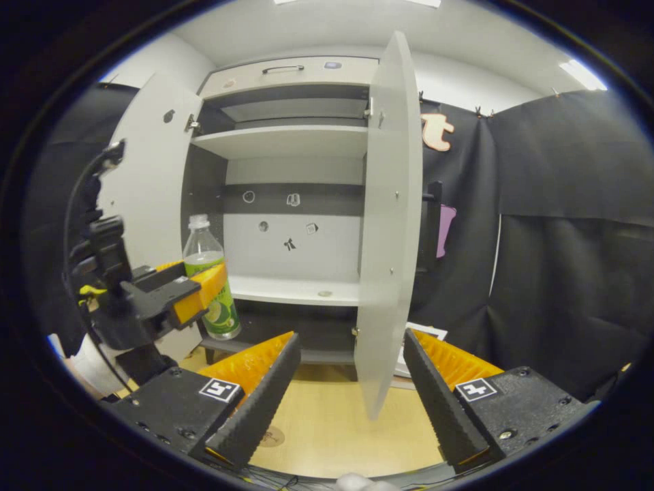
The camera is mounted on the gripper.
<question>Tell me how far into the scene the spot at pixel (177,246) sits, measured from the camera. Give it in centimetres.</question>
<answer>about 47.0 centimetres</answer>
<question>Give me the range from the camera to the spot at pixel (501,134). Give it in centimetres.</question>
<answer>about 75.5 centimetres</answer>
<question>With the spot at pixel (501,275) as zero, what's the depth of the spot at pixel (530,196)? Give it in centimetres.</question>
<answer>about -21.5 centimetres</answer>
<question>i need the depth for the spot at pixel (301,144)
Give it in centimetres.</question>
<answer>about 55.8 centimetres</answer>
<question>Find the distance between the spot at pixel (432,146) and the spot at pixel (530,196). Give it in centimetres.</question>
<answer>about 57.1 centimetres</answer>
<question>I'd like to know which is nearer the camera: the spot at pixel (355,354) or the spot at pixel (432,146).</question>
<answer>the spot at pixel (355,354)</answer>
